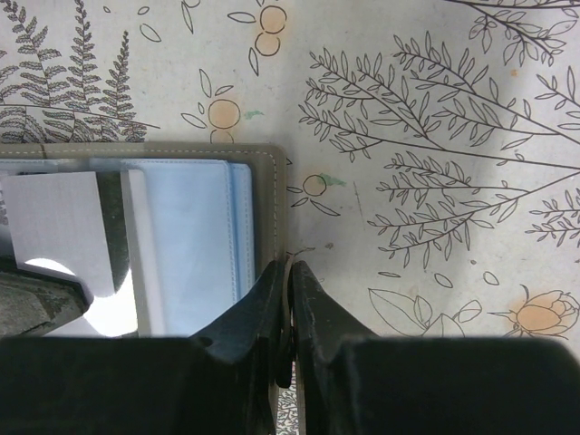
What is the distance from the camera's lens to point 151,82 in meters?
0.151

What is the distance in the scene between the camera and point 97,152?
6.37 inches

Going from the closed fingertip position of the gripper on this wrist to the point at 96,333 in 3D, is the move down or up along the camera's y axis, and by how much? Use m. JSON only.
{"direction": "down", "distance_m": 0.031}

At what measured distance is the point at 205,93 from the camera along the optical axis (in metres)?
0.146

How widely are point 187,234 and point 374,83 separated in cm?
8.9

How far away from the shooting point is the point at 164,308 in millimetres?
163

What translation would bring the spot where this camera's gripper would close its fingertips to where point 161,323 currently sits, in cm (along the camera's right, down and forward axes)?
(-5.3, 2.5, 1.6)

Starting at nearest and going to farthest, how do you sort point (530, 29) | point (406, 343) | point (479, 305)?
point (406, 343)
point (530, 29)
point (479, 305)

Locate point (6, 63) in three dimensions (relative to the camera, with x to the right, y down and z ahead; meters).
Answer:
(-0.120, -0.065, 0.166)

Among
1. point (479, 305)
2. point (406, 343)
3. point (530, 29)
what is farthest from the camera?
point (479, 305)

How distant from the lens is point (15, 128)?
17.2 cm

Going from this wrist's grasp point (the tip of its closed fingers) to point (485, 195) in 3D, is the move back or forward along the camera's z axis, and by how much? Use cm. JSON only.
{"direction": "back", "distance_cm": 2.0}

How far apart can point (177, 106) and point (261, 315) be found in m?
0.096

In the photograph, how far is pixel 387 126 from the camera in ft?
0.433

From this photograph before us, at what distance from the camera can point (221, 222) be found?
0.493 feet

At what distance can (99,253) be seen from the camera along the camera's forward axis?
15.9cm

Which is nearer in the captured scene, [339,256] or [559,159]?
[559,159]

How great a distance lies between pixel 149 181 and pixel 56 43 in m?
0.069

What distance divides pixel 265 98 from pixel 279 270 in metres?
0.061

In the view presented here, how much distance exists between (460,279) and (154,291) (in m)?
0.119

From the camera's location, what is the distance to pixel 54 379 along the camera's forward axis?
0.031m

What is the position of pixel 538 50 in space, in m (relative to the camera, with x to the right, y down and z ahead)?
(0.074, -0.050, 0.116)

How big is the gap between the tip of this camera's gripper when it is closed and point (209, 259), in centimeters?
3.2

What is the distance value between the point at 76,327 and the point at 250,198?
0.101m

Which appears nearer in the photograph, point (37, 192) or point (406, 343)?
point (406, 343)

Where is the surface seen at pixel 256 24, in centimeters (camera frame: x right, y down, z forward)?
(-1.2, -6.7, 13.6)

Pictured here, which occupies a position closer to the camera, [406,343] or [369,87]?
[406,343]
